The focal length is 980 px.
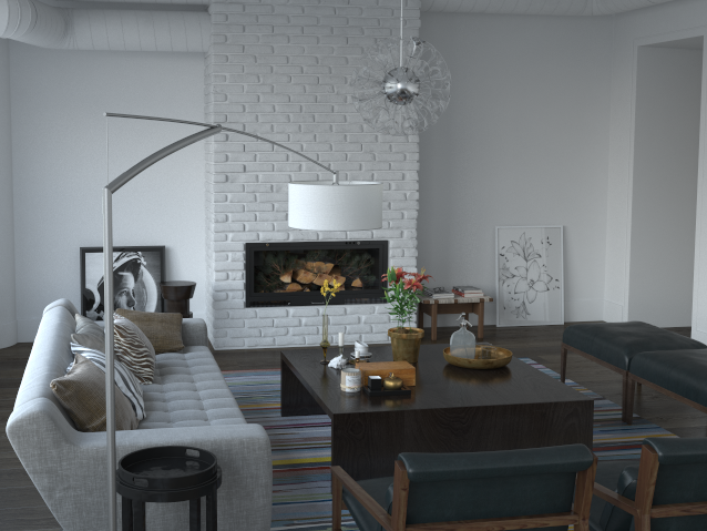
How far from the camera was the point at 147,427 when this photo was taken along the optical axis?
4.29 metres

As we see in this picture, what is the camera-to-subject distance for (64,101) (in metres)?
7.71

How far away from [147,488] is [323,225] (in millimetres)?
1465

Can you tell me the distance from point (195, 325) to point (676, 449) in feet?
11.2

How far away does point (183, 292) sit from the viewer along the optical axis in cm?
724

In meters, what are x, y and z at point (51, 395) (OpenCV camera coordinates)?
(-1.19, 0.51, 3.85)

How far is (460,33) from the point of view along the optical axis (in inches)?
333

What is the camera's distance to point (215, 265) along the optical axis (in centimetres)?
758

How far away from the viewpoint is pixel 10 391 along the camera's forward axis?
6.36 m

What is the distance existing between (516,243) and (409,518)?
19.2ft

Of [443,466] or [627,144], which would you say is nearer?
[443,466]

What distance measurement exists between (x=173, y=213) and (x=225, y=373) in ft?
5.70

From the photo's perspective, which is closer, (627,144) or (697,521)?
(697,521)

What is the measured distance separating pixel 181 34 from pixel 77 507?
4643 mm

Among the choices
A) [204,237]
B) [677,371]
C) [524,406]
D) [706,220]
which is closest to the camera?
[524,406]

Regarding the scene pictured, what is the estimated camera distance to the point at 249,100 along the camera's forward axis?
7.49 metres

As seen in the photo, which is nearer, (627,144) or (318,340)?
(318,340)

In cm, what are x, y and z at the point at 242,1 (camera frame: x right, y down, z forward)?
(-85, -201, 738)

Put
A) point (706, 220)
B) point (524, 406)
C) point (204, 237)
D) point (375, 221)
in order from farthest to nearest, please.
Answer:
point (204, 237)
point (706, 220)
point (524, 406)
point (375, 221)

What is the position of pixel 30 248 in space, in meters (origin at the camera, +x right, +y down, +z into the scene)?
(-2.60, -0.13, 7.79)

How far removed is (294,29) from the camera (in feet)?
24.6

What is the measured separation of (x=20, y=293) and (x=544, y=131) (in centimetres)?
470

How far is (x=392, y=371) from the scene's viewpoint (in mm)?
5041
